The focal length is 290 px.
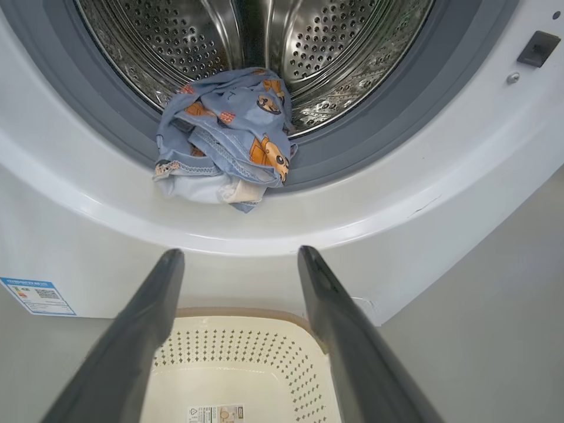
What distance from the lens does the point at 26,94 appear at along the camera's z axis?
175 millimetres

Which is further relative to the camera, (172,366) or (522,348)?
(522,348)

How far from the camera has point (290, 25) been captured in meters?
0.476

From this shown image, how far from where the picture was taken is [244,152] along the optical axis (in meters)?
0.232

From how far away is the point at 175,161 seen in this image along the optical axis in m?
0.214

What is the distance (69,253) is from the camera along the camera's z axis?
282 millimetres

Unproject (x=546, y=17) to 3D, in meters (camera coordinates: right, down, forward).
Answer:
(0.172, -0.126, 0.189)

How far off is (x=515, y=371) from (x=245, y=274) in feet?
1.721

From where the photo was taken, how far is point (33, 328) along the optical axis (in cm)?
38.2

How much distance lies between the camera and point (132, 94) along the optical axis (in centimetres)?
24.7

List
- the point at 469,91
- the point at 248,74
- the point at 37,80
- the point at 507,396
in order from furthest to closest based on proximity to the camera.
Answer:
the point at 507,396
the point at 248,74
the point at 469,91
the point at 37,80

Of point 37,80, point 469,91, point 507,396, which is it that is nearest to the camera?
point 37,80

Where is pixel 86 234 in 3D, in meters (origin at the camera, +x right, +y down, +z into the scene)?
(-0.193, 0.024, 0.263)

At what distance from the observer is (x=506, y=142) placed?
9.84 inches

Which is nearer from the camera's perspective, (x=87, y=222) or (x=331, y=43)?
(x=87, y=222)

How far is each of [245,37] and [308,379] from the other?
530 mm

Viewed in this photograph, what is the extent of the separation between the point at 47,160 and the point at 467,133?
34.9 centimetres

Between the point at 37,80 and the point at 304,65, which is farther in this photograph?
the point at 304,65

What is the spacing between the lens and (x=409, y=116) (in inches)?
9.22

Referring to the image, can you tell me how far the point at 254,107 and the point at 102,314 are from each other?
367 millimetres

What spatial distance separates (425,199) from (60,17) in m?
0.326

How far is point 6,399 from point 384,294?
0.525 m

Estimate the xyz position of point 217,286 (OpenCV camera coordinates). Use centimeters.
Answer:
(-8.2, 9.6, 36.0)
